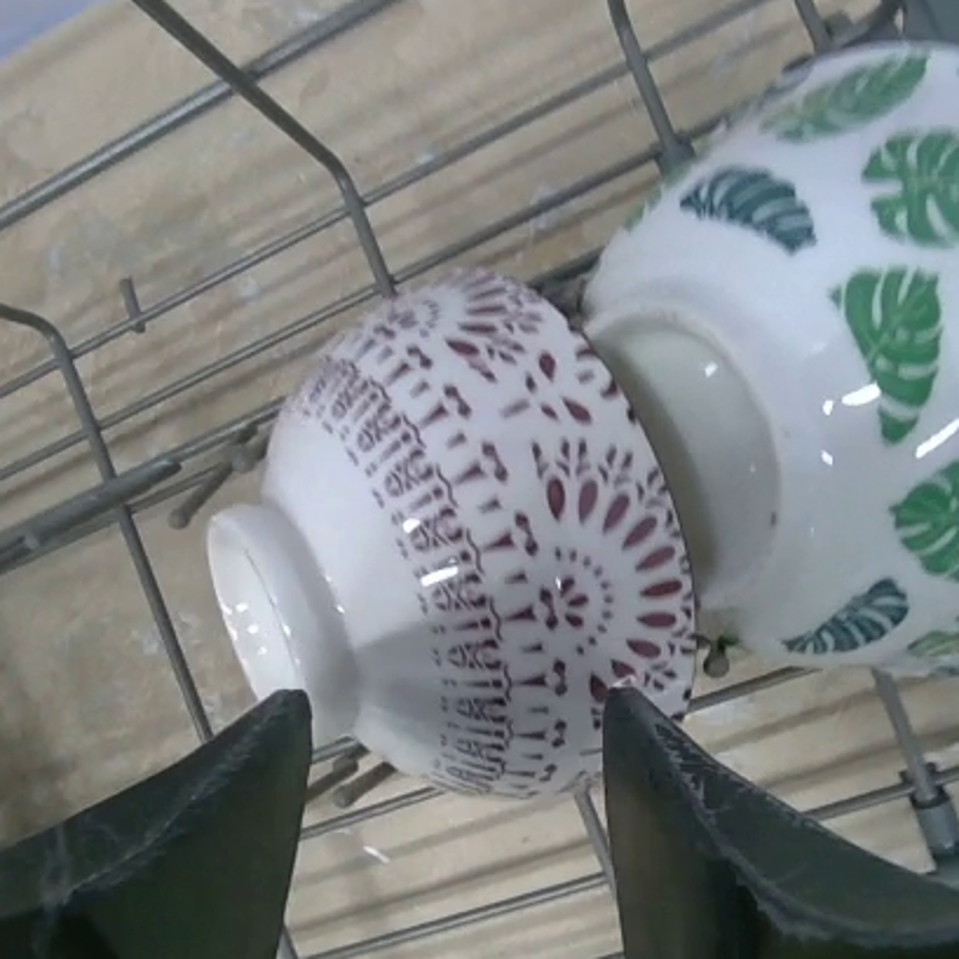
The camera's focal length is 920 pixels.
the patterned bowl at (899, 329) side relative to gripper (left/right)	right
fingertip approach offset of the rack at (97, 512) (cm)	11.9
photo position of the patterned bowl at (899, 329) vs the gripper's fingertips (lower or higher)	higher
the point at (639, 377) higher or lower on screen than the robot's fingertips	higher
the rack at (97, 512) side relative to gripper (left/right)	left
